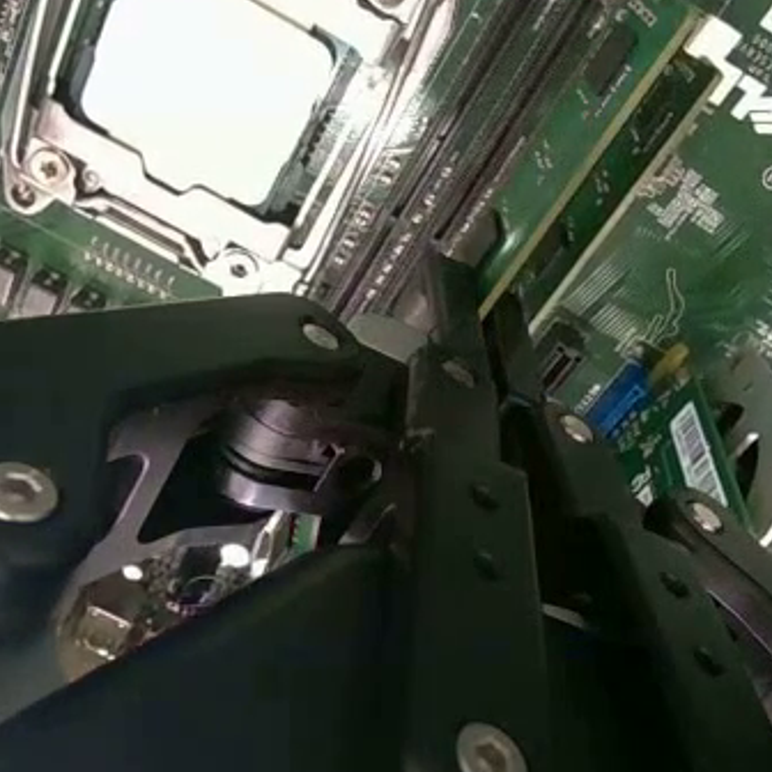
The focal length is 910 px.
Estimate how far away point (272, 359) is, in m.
0.108
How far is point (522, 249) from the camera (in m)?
0.153
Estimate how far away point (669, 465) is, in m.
0.178
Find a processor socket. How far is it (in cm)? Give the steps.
Pixel: (240, 37)
Edge pixels: (44, 4), (403, 119)
Apparent size = √((403 - 44)² + (119 - 4)²) = 377 px
Physical size ≈ 7.6 cm
Depth = focal length × physical size / apparent size = 910 × 7.6 / 377 = 18.3 cm
